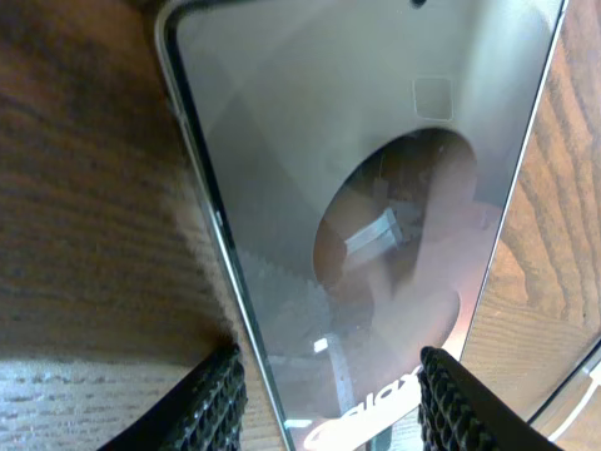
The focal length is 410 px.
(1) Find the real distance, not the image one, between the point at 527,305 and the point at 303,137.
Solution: 19.9 cm
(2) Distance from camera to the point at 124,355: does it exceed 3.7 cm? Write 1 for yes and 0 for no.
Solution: 1
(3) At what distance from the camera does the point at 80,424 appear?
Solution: 8.7 cm
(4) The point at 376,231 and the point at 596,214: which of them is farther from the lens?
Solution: The point at 596,214
